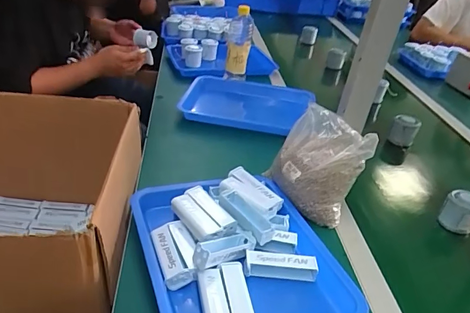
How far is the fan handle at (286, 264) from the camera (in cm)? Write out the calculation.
Edges: (245, 261), (318, 269)
True span ≈ 10.7 cm
Span in the image = √((318 − 245)² + (269 − 261)²) = 73 px
Focal length ≈ 400 px
Distance = focal length × true span / span in the image = 400 × 10.7 / 73 = 58.6 cm
